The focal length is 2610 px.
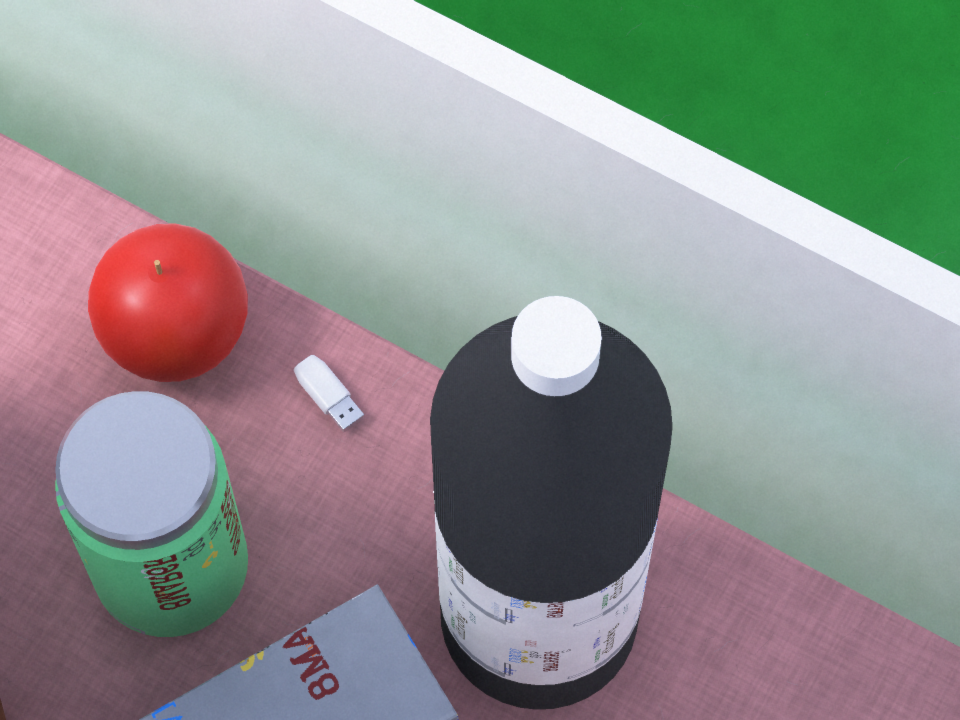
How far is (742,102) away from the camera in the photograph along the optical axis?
217.3 cm

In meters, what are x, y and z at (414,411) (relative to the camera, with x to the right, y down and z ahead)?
(-0.030, 0.024, 1.196)

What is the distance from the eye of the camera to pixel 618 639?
3.577ft

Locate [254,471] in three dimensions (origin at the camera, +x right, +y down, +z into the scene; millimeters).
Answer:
(-103, 51, 1185)

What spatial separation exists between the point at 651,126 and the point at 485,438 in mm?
240

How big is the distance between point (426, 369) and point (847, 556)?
11.03 inches

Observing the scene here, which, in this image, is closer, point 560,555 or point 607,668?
point 560,555

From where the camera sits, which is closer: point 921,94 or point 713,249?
point 713,249

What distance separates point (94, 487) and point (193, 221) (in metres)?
0.43

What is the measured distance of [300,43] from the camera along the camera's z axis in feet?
3.86

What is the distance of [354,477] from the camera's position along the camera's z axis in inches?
46.61

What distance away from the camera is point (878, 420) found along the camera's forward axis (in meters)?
1.19

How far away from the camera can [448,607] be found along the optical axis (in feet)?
3.56

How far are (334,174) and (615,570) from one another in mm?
365

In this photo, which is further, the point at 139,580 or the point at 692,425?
the point at 692,425

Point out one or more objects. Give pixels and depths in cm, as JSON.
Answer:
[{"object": "plug", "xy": [328, 392], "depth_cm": 119.1}]

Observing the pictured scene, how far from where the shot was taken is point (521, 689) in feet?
3.66

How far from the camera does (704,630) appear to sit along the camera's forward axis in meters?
1.16
